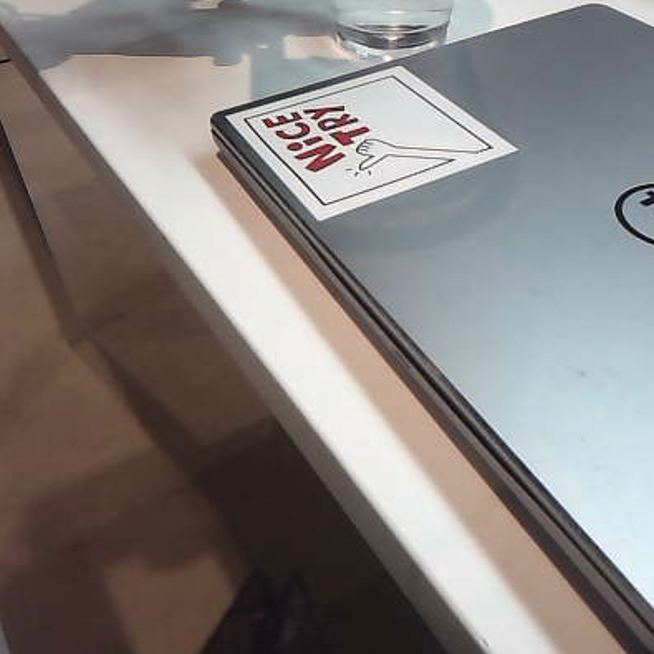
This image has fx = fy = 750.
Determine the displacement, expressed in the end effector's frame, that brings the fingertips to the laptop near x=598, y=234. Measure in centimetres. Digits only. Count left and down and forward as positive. (-9.0, 3.2, 17.5)
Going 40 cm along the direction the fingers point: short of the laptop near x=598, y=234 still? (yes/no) No
